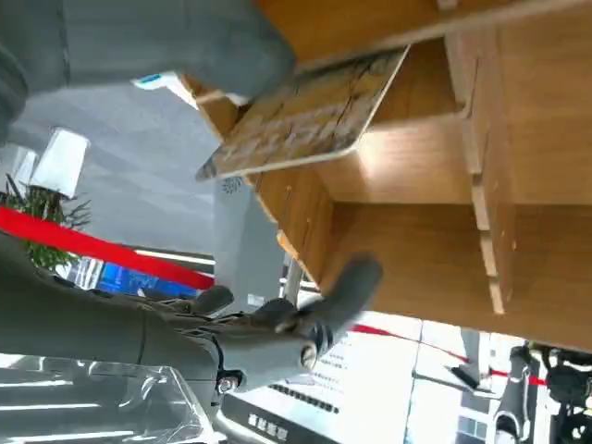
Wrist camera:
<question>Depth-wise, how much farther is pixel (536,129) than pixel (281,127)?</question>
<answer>Just about 1.9 inches.</answer>
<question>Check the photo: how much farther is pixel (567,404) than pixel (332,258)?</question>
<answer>54.0 inches.</answer>
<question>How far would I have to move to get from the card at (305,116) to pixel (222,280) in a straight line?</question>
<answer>Straight line: 44.2 inches.</answer>
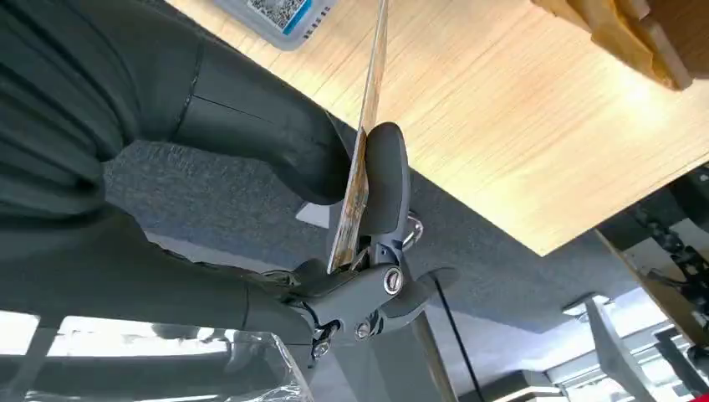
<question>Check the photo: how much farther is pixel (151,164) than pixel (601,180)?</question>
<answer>31.0 inches.</answer>
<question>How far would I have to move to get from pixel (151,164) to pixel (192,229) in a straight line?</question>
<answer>Straight line: 14.4 inches.</answer>
